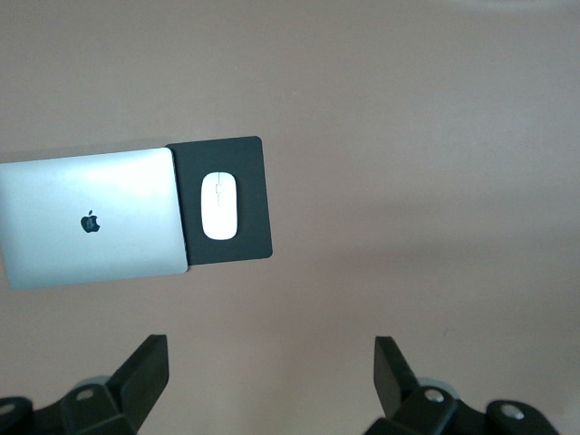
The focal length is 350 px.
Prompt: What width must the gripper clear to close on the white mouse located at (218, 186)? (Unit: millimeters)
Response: 58 mm

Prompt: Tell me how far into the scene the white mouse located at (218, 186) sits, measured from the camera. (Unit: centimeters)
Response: 57.7 cm

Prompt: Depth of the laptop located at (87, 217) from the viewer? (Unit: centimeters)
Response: 57.6 cm

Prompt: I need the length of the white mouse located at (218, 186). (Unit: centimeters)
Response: 11.1 cm

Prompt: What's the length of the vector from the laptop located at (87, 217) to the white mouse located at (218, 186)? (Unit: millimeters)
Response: 224 mm

